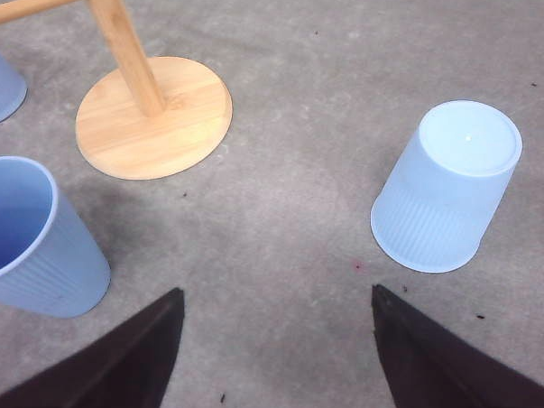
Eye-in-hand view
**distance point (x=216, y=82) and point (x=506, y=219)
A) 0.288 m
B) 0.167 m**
A

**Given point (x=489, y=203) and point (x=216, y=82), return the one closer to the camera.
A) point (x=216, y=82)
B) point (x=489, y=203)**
B

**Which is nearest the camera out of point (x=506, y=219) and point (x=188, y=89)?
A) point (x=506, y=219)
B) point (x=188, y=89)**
A

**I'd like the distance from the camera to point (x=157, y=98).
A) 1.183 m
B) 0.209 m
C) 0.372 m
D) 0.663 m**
C

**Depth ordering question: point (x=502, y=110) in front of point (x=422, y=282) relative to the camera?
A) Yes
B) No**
B

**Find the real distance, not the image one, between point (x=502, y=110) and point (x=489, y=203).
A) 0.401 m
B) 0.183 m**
B

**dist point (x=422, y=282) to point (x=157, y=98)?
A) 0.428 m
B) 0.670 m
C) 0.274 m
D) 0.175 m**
C

